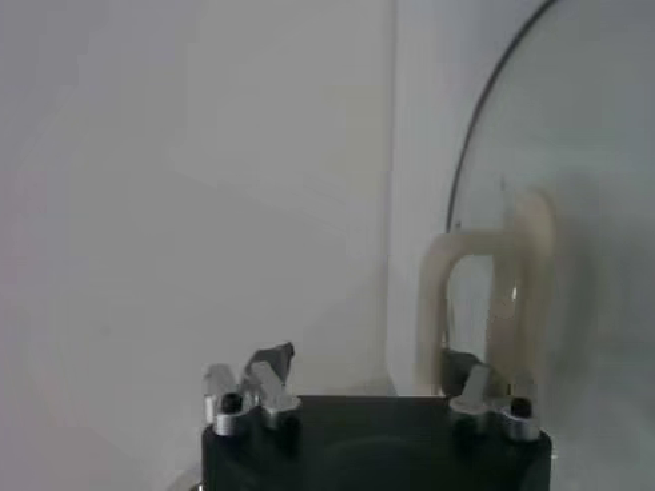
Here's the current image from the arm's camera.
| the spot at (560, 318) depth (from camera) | 0.197m |
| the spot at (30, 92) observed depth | 0.451m |
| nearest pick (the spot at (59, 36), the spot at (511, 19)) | the spot at (511, 19) |
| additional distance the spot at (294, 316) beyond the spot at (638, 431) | 0.386m |
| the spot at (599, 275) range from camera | 0.160m |
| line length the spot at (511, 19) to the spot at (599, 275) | 0.141m |
